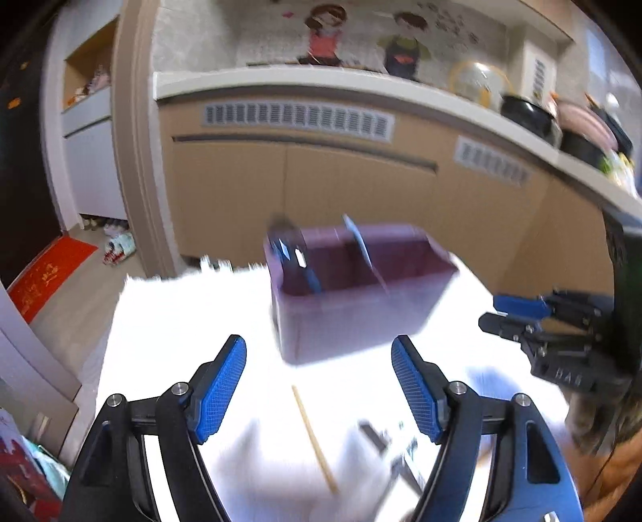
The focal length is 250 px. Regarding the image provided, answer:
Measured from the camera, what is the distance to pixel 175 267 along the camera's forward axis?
100.1cm

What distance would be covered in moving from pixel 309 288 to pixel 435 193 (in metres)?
0.60

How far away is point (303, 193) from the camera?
74.6cm

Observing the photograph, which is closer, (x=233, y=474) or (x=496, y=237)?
(x=233, y=474)

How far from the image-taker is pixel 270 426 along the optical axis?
0.19 metres

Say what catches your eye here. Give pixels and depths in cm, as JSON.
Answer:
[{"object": "light blue spoon", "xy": [360, 241], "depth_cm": 24.1}, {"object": "purple utensil holder", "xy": [353, 317], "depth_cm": 20.4}, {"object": "wooden chopstick", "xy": [313, 439], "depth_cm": 18.6}, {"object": "metal spoon", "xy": [289, 249], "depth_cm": 22.1}, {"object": "white cloth", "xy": [181, 321], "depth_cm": 26.3}]

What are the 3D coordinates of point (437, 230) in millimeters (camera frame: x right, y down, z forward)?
(380, -140, 730)

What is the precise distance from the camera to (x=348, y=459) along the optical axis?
17.2 centimetres

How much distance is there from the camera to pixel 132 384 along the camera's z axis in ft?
0.61

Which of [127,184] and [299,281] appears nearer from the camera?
[299,281]

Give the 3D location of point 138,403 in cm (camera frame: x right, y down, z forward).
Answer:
(-6.5, 4.7, 6.2)

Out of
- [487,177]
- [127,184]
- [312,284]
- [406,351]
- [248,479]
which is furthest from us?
[127,184]

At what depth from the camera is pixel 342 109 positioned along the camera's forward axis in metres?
0.56

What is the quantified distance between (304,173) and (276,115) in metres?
0.20

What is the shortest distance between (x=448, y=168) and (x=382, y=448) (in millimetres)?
701

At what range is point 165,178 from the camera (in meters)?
0.78

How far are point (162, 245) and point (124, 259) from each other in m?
0.49

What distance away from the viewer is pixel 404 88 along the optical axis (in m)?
0.47
